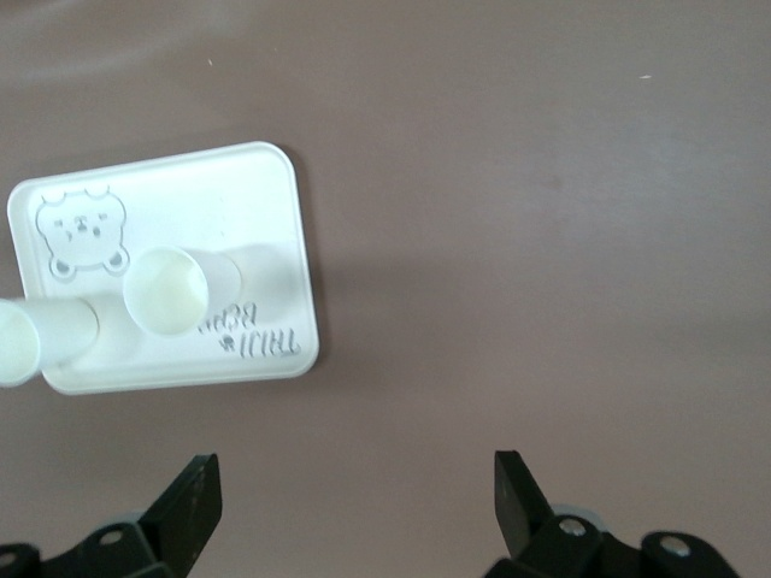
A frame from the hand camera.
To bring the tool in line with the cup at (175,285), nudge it left.
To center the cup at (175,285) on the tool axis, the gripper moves 177 millimeters to the left and 35 millimeters up.
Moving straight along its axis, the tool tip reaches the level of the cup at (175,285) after 258 millimeters.
